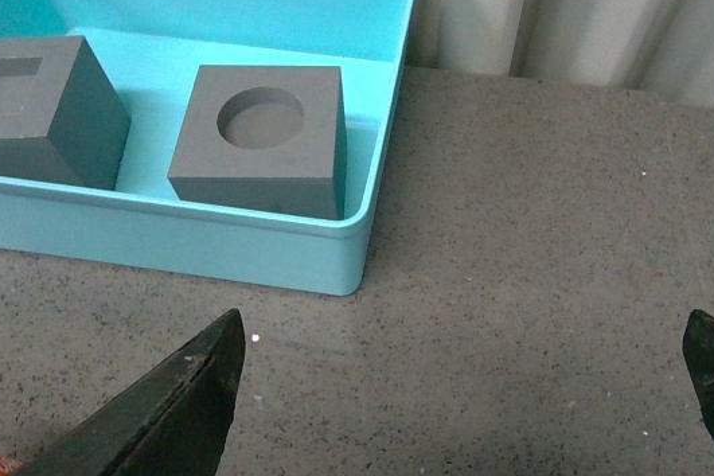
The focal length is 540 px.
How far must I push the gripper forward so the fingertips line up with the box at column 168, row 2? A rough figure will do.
About 38 cm
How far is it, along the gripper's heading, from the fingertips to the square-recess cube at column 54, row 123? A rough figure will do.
About 21 cm
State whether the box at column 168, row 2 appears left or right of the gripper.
Left
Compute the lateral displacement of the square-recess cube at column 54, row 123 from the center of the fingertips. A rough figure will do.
21 cm left
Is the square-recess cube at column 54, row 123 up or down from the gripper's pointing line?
Down
